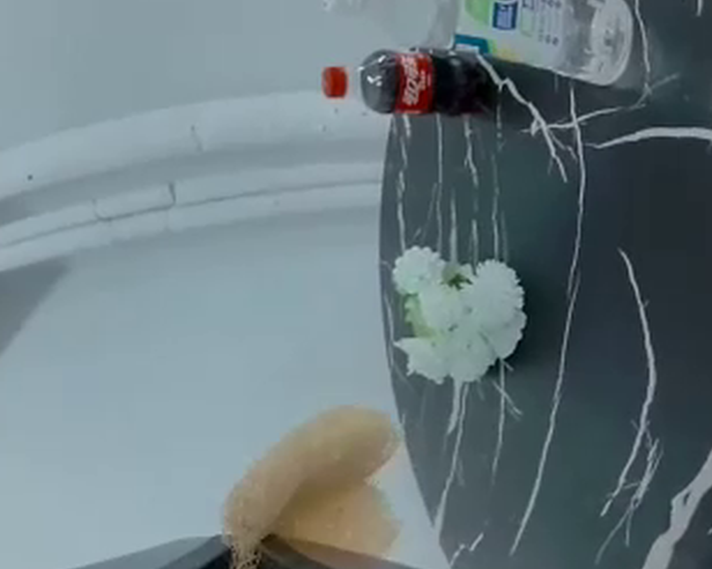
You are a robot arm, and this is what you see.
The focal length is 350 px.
What distance is there between the surface at (560, 227) and the surface at (465, 392)? (in centimetres) No need to be exact. Digits only.
=> 24
What distance is there between the surface at (8, 230) and the surface at (539, 257)? (in centimetres) No need to be exact. Digits only.
=> 87
What distance is there between the surface at (176, 47) and the surface at (109, 486)? (in centimetres) No need to be exact. Digits only.
=> 94
ok so the surface at (8, 230) and the surface at (135, 479), which one is further away from the camera in this shot
=> surface at (135, 479)
Give the depth of the surface at (560, 227) relative to the camera. (in centimetres) No need to be exact. Digits only.
=> 30
Please tell me the depth of the surface at (109, 486) as seen from the camera. (in centimetres) No need to be exact. Digits only.
=> 56
Does the surface at (539, 257) lie beyond 20 centimetres of the camera?
=> Yep
